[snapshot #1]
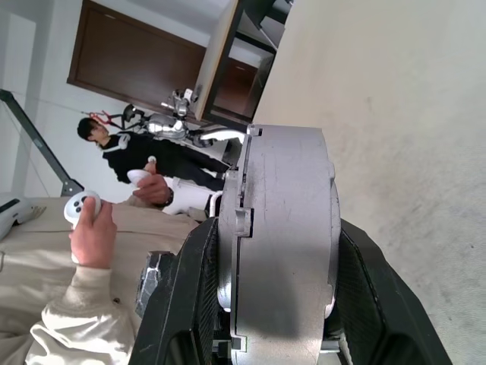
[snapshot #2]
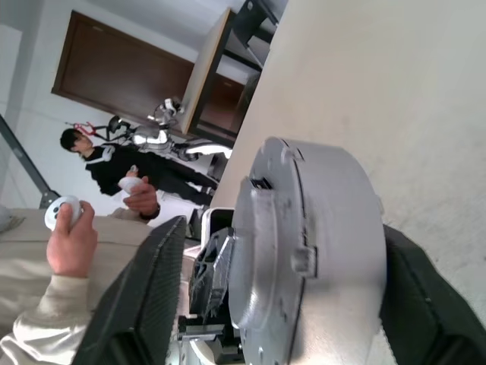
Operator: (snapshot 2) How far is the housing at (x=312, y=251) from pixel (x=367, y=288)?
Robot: 1.9 centimeters
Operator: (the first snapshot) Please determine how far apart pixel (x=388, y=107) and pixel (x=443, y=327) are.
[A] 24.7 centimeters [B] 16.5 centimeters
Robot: B
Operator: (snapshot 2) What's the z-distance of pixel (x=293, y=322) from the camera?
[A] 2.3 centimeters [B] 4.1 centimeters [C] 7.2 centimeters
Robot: C
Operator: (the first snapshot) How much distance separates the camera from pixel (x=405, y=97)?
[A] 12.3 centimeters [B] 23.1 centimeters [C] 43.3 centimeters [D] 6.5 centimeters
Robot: B
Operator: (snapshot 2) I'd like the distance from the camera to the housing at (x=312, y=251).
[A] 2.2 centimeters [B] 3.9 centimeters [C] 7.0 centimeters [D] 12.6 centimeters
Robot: C
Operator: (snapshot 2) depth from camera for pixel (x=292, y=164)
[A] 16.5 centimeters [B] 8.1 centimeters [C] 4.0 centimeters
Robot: B
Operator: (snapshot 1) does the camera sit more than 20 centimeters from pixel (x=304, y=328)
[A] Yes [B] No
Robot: B
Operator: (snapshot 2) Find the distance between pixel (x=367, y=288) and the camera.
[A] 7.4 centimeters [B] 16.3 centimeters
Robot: A
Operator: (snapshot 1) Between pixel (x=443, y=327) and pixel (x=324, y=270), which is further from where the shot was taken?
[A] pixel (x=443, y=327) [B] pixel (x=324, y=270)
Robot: A
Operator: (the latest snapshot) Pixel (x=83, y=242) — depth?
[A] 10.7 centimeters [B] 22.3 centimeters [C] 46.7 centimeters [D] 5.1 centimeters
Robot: C
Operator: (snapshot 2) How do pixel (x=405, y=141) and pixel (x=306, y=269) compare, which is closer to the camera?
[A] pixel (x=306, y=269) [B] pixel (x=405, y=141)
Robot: A
